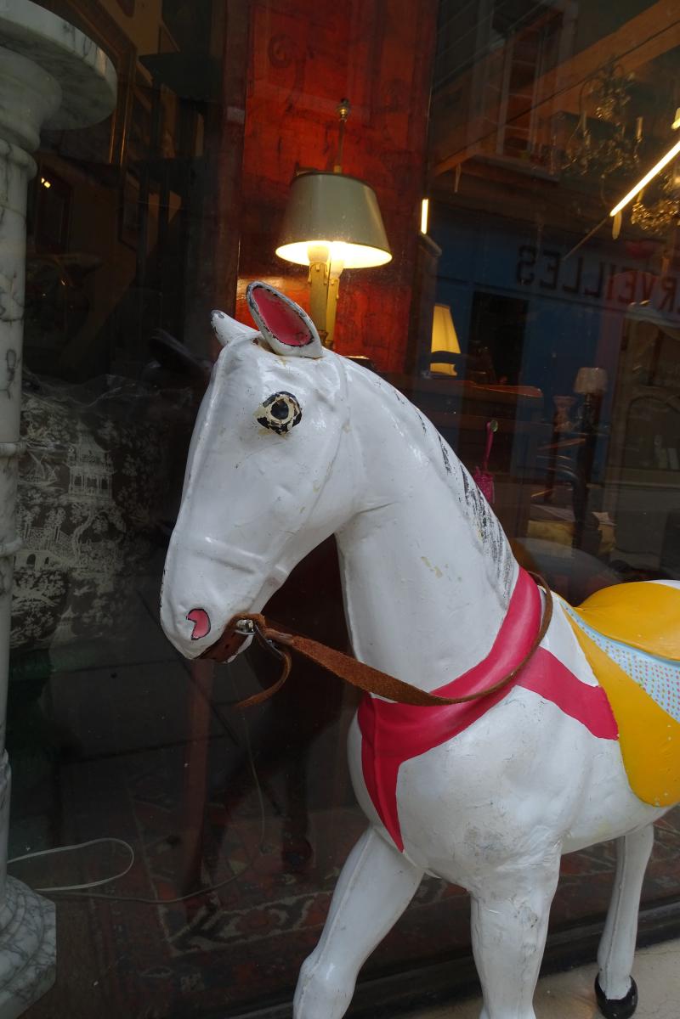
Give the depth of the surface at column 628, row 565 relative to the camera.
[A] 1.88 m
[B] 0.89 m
A
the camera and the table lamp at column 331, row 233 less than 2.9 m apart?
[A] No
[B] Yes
B
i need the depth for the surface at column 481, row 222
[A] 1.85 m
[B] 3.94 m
A
